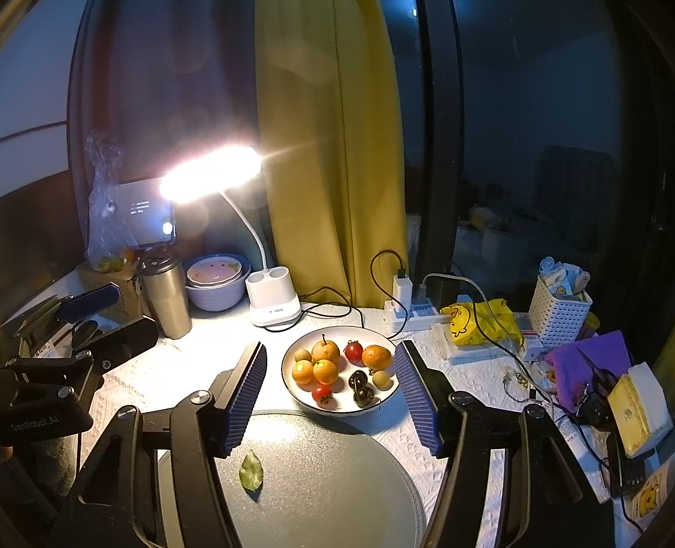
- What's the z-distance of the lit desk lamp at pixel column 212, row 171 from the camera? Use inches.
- 11.9 inches
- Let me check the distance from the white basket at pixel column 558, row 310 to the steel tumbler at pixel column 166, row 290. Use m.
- 0.659 meters
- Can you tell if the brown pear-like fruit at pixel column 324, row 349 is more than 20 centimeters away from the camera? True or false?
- True
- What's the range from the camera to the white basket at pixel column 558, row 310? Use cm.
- 32.7 centimeters
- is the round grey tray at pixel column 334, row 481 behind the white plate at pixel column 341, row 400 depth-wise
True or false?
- False
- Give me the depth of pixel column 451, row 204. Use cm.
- 46.8 centimeters
